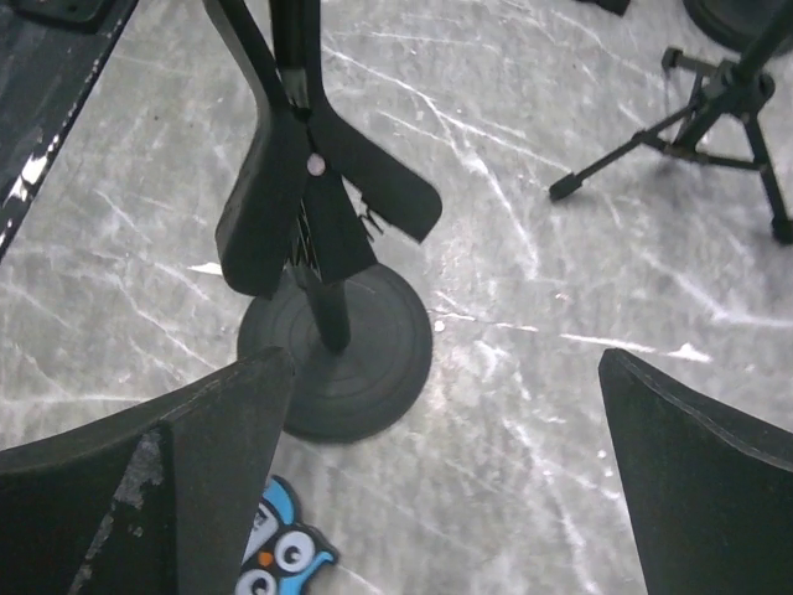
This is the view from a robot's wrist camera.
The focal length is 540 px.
<question>What's the horizontal offset of the black tripod at (731, 86) from the tool tip in this view? (in inches) Reply in plain English.</question>
<answer>6.5 inches to the right, more or less.</answer>
<question>What is the forward (approach-axis) distance from the jaw tips to the black tripod at (731, 86)? (in inches) Reply in plain English.</question>
<answer>Something like 8.6 inches.</answer>
<question>how far r the fingers from the round-based stand at (358, 384)
(in inches) Reply in plain English.</question>
<answer>6.4 inches, roughly.</answer>
